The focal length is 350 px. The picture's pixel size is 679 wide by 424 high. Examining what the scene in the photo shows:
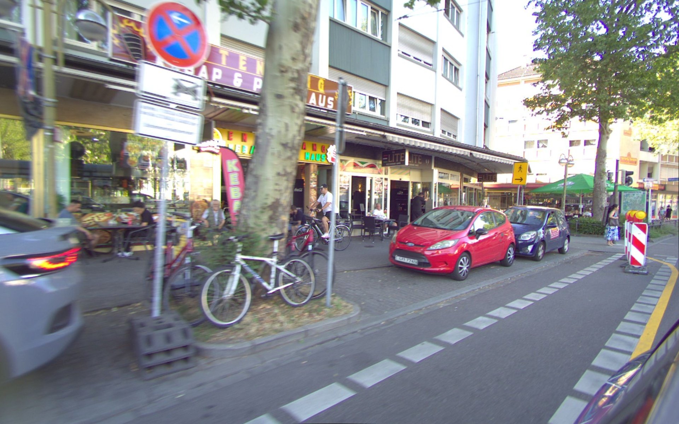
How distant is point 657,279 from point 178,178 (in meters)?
11.2

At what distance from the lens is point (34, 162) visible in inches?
277

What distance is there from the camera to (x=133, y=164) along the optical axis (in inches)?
337

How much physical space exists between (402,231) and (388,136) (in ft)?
14.0

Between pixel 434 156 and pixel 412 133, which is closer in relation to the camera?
pixel 412 133

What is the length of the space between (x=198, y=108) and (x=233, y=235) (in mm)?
1427

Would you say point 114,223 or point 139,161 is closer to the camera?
point 114,223

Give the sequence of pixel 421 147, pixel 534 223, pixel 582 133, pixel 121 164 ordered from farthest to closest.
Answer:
pixel 582 133 → pixel 421 147 → pixel 534 223 → pixel 121 164

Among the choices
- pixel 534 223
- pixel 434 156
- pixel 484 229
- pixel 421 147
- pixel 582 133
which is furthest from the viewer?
pixel 582 133

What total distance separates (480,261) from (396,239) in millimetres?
1901

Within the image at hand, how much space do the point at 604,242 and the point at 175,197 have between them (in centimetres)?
1664

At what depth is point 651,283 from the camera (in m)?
6.95

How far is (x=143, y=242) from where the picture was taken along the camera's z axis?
7.38 m

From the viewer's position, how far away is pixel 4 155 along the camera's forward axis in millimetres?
11518

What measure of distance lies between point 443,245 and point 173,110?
530 cm

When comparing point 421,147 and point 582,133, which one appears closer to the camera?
point 421,147

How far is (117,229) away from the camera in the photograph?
8044 mm

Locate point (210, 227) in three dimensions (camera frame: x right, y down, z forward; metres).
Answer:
(-1.43, 0.22, 4.04)

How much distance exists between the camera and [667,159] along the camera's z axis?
126ft

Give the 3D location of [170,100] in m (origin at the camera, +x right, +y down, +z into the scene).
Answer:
(-1.59, -1.00, 3.42)

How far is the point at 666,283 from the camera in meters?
6.98

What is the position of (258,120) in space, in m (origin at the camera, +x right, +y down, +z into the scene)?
(-0.95, -1.05, 4.38)

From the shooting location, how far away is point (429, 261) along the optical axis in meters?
6.99
